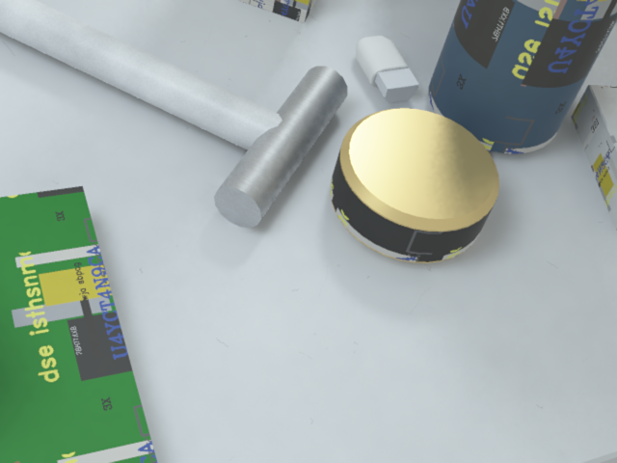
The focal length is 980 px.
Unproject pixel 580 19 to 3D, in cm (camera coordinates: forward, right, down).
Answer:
(49.1, 13.6, -10.5)

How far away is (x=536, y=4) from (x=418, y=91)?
11.9 centimetres

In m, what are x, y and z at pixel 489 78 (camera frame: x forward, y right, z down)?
(0.530, 0.097, -0.082)

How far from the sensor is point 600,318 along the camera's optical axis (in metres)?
0.508

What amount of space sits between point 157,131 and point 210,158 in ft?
0.111

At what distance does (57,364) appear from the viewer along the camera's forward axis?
0.408 m

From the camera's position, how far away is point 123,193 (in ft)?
1.649

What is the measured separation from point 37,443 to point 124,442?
1.35 inches

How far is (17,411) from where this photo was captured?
39.2 cm

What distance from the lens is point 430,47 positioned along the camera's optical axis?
2.042 ft

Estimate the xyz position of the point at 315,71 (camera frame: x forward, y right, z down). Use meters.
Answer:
(0.551, 0.004, -0.090)

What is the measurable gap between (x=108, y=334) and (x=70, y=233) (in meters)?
0.058

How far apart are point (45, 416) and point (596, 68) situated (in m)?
0.424

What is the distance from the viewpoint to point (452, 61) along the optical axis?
1.796 feet

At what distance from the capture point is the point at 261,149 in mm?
504

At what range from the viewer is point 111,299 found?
43.3 centimetres

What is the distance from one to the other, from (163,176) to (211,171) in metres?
0.026

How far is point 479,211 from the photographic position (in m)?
0.494
